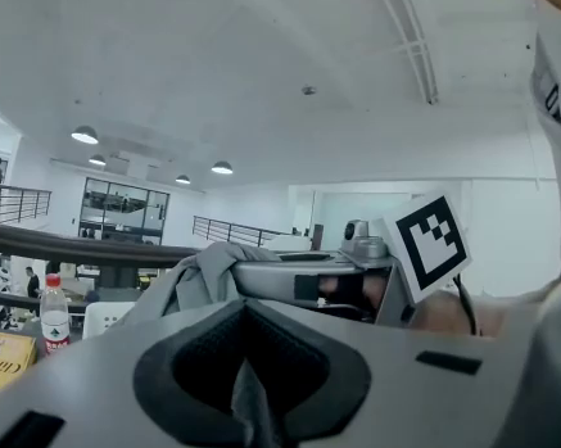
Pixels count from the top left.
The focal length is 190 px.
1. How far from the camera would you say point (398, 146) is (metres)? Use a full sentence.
Relative to the camera, point (398, 146) sits at a depth of 3.02 m.
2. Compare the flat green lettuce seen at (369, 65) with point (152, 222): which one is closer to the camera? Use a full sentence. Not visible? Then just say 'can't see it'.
can't see it
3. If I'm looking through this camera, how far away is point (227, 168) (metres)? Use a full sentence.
Relative to the camera, point (227, 168) sits at a depth of 4.03 m.
